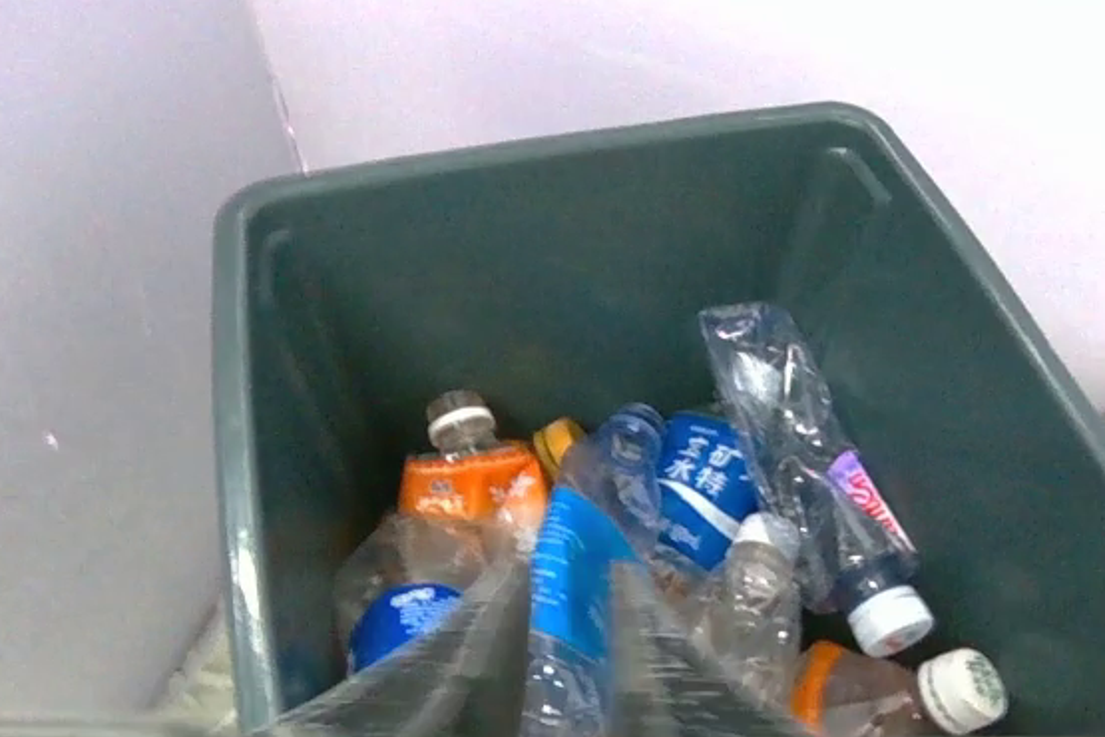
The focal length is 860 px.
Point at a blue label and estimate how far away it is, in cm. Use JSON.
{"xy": [405, 606], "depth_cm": 30.8}
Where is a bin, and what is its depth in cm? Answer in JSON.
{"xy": [498, 269], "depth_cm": 36.5}
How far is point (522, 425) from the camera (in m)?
0.448
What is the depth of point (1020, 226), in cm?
42.5
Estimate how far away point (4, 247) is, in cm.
35.6
